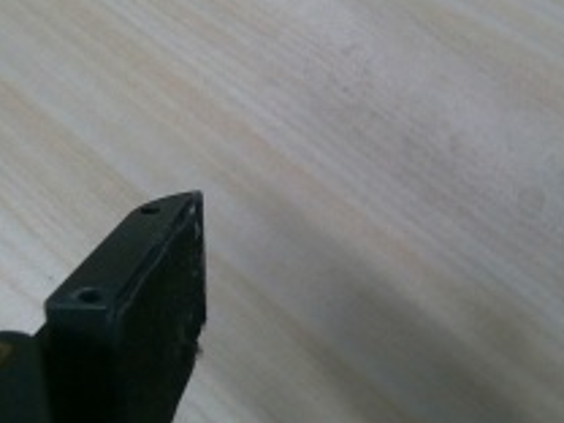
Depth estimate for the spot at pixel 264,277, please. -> The spot at pixel 264,277 sits 0.133 m from the camera.
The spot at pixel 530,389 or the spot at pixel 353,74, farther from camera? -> Between the spot at pixel 530,389 and the spot at pixel 353,74, the object deeper in the scene is the spot at pixel 353,74.
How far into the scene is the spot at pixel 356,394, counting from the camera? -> In this image, the depth of the spot at pixel 356,394 is roughly 0.124 m.
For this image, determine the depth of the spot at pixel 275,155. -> The spot at pixel 275,155 has a depth from the camera of 0.139 m.
